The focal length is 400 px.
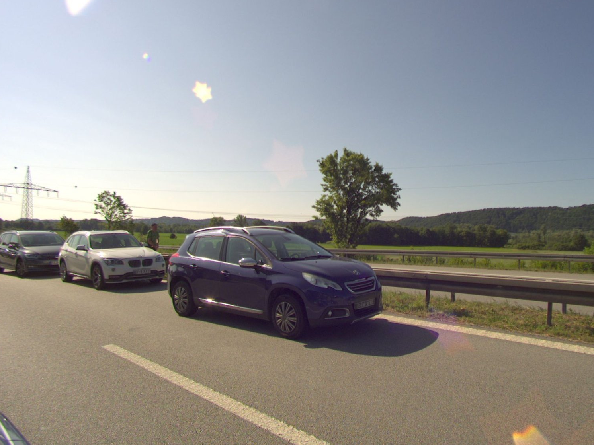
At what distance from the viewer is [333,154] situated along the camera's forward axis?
3071 cm

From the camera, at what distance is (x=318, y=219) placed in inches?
1225

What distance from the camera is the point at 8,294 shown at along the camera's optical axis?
406 inches

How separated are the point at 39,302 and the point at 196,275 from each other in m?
4.69

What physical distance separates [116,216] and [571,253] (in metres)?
64.8

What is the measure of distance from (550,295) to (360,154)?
2664cm

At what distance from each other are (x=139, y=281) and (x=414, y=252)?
49.2 ft

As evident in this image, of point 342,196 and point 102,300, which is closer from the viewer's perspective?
point 102,300

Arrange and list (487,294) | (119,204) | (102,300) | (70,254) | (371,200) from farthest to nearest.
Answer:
(119,204)
(371,200)
(70,254)
(102,300)
(487,294)

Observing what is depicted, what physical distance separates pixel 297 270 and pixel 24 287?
33.5 feet

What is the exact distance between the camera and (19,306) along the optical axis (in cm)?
847

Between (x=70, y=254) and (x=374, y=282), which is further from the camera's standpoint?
(x=70, y=254)

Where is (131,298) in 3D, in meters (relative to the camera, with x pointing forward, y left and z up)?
(9.41, 3.83, -1.71)

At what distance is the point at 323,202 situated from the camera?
97.0 feet

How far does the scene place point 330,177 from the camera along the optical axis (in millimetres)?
30357

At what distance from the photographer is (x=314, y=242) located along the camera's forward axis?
676cm

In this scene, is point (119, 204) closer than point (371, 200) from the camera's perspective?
No

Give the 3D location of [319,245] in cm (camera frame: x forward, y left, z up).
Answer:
(686, -39, -38)

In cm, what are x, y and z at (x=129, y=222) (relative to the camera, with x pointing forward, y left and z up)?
(6778, 2782, 8)

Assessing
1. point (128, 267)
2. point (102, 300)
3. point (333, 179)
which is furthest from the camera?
point (333, 179)

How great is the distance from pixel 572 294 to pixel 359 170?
2477 cm

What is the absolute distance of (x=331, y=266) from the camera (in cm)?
550

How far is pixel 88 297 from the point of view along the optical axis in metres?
9.51
